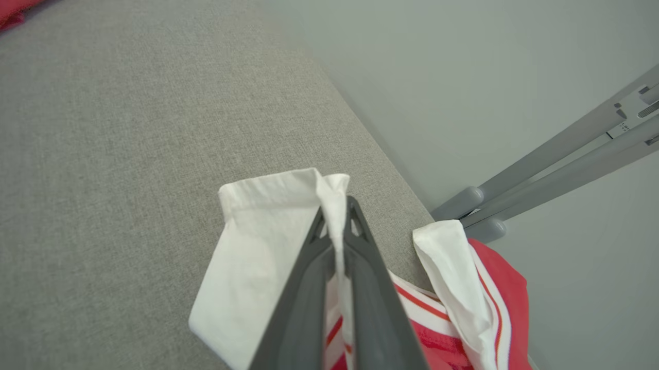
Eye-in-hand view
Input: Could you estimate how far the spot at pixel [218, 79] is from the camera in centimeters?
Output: 25.1 cm
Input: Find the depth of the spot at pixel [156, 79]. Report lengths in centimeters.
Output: 22.7 cm
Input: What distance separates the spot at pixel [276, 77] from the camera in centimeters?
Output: 28.6 cm
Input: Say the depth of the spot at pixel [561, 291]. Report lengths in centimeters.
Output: 41.7 cm
